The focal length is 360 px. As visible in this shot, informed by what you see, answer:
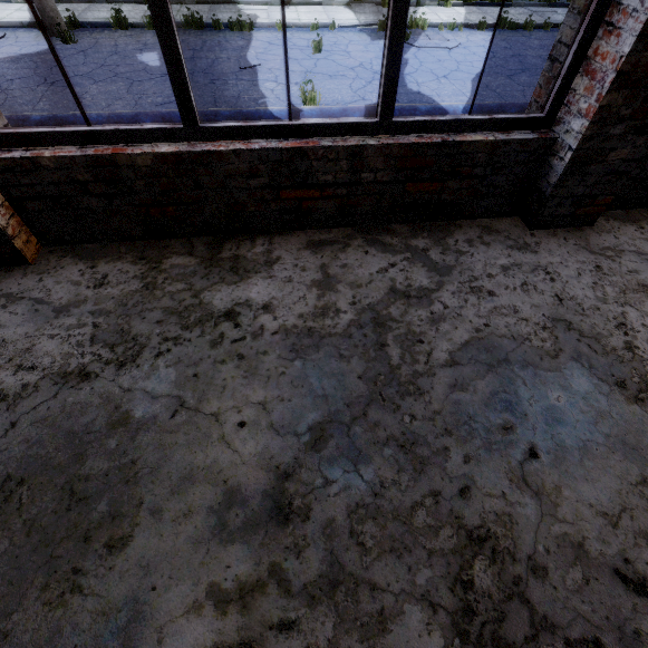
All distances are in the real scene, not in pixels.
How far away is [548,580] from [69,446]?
2.31 metres

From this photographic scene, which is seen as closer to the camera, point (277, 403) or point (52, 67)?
point (277, 403)

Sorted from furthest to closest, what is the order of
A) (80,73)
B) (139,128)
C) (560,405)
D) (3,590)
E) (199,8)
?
(199,8) → (80,73) → (139,128) → (560,405) → (3,590)

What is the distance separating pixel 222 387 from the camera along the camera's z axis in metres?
2.07

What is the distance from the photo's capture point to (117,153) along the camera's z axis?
2.29 metres

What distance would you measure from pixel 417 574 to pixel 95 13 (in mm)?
16757

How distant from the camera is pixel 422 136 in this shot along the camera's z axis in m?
2.49

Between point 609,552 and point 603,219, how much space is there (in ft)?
9.03

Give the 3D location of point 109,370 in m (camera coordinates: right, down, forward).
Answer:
(-1.24, 0.27, 2.14)

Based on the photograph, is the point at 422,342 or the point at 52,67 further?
the point at 52,67

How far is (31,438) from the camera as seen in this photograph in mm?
1897

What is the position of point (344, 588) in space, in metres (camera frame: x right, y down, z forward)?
(0.09, 1.09, 1.51)

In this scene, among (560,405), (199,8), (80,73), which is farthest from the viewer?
(199,8)

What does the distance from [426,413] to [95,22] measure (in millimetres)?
14508

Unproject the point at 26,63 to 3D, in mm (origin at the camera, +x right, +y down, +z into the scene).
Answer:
(-7088, -6240, 8582)

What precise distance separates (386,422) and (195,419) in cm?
102

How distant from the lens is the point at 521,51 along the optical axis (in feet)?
32.5

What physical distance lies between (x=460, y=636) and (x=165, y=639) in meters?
1.14

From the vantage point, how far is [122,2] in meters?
12.3

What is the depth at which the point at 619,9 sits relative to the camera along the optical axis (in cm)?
197

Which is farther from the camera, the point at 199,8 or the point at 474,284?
the point at 199,8

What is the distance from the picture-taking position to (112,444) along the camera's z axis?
1.88m

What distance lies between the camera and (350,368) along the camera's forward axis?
2.14 meters
